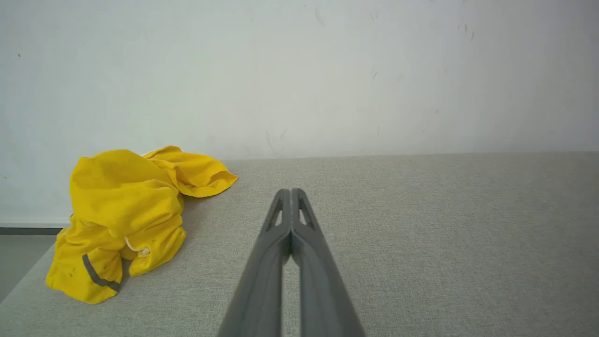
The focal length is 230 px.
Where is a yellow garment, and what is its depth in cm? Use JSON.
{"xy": [127, 185], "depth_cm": 24.4}
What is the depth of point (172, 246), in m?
0.252
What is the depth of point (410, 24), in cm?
41.8
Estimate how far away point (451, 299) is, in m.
0.200
